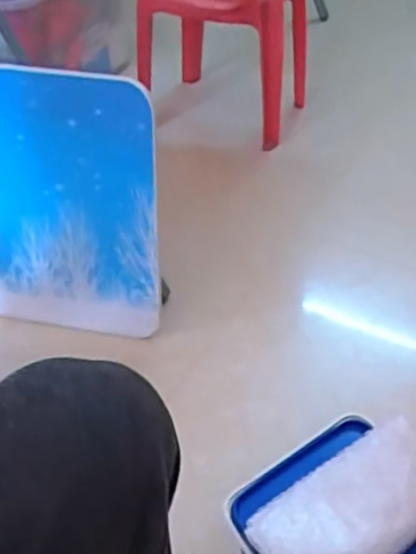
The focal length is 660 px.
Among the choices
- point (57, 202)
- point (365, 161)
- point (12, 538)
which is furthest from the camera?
point (365, 161)

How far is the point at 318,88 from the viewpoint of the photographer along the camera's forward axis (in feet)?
5.187

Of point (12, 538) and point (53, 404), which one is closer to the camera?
point (12, 538)

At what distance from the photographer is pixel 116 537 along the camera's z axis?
0.343 metres

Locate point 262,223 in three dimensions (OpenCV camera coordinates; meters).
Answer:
(0.097, -0.096, 1.164)

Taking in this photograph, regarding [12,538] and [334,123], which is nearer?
[12,538]

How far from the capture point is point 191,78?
1637 millimetres

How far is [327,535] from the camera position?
23.48 inches

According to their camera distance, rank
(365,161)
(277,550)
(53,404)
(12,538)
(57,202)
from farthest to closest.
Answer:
(365,161) → (57,202) → (277,550) → (53,404) → (12,538)

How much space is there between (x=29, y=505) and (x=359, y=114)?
4.064 feet

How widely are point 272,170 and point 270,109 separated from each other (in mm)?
147

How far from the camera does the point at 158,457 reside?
37.6 centimetres

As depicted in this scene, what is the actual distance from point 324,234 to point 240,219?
0.151m

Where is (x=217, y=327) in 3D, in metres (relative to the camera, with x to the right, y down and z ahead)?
(0.015, 0.074, 0.988)

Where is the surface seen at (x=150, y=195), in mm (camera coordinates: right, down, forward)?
(-76, -108, 870)

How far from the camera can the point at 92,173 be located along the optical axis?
2.800ft

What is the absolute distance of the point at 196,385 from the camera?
2.968ft

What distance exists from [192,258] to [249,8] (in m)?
0.486

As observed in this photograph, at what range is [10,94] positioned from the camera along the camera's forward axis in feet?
2.617

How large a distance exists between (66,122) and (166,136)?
0.590 m

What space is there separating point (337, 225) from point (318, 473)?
58.5 centimetres

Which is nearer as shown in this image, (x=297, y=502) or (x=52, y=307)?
(x=297, y=502)

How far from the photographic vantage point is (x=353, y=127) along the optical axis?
53.82 inches
